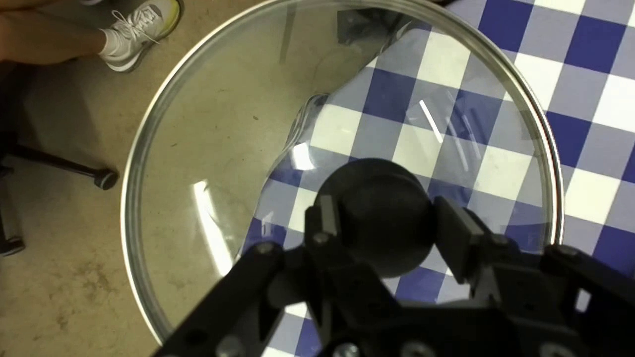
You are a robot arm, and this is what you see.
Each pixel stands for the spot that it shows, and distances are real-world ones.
The distance separating the spot at [116, 34] and the spot at [35, 224] is roughly 0.76 meters.
A string stretched from the spot at [118, 70] to the spot at [72, 274] would measure 0.74 meters.
The straight-line distance between the spot at [130, 119] and the spot at [16, 70] is 0.43 meters.
Taking the spot at [116, 34] as the reference, the spot at [130, 119] is farther away by 0.18 meters.
Looking through the camera, the spot at [16, 70] is about 1.22 meters away.
Out of the spot at [602, 71] and the spot at [35, 224], the one further from the camera is the spot at [35, 224].
The spot at [118, 70] lies at roughly 1.13 meters from the camera.
The camera sees the spot at [72, 274] at a depth of 1.29 meters.
